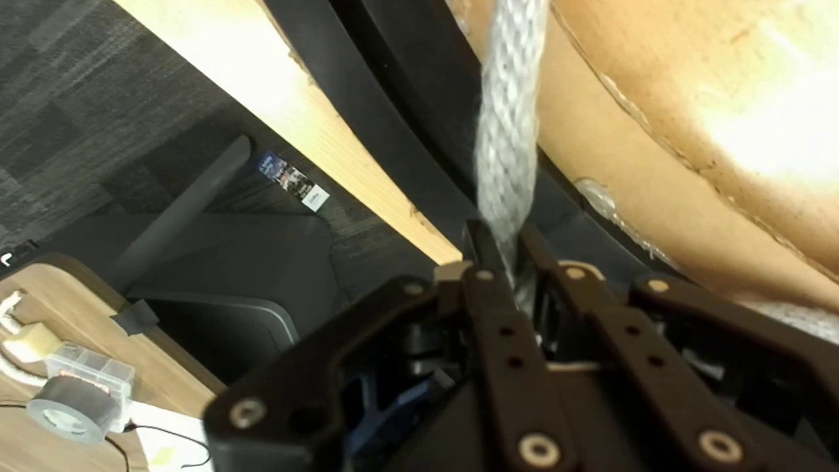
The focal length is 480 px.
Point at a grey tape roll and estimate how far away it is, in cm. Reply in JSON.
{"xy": [79, 392], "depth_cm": 73.2}
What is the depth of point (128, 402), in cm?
76.9
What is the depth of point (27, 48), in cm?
119.7
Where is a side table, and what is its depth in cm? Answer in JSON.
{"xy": [75, 307], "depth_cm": 70.1}
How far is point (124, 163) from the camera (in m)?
1.351
